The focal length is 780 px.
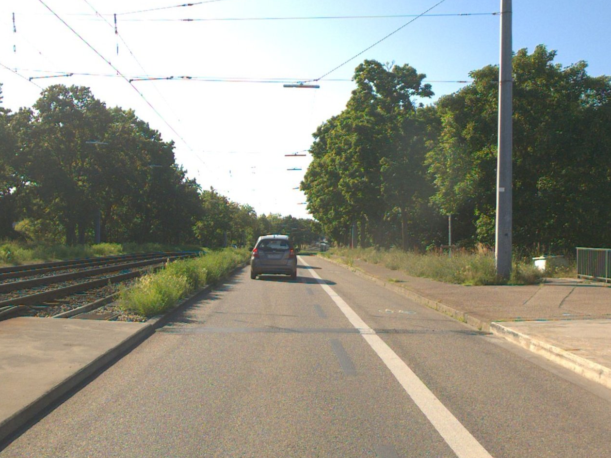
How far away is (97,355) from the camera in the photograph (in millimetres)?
8901

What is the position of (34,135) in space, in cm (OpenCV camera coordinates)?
(-2252, -738, 6496)

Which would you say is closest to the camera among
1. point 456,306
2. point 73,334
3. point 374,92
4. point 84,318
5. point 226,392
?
point 226,392

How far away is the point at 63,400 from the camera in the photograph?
7049 mm

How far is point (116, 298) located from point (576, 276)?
50.6 feet

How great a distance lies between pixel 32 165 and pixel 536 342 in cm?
6586

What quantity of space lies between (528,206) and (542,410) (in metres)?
29.4

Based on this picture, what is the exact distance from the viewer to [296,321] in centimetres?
1404

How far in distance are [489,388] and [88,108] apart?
6352cm

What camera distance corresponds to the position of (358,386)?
8.01 metres

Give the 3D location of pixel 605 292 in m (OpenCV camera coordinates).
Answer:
(7.27, 1.47, 19.04)

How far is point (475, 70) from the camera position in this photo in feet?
119

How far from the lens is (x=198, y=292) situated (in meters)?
18.9

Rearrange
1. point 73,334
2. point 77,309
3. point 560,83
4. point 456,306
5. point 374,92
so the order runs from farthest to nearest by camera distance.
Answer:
1. point 374,92
2. point 560,83
3. point 456,306
4. point 77,309
5. point 73,334

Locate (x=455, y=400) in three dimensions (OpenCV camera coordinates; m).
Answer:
(1.42, 1.55, 7.42)

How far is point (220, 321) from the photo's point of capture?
13715mm

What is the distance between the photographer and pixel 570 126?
36.2m

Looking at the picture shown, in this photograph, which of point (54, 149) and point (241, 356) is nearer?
point (241, 356)

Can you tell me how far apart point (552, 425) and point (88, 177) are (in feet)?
205

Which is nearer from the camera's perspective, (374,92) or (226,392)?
(226,392)

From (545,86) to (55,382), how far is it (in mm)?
31648

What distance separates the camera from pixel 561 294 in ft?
61.0

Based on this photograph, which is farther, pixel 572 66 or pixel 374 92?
pixel 374 92
